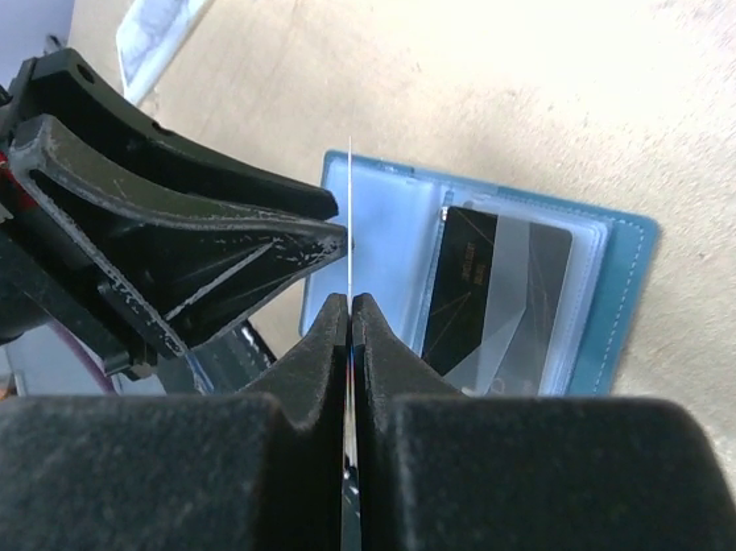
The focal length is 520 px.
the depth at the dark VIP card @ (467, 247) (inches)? 8.1 inches
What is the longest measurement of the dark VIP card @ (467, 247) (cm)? 6.5 centimeters
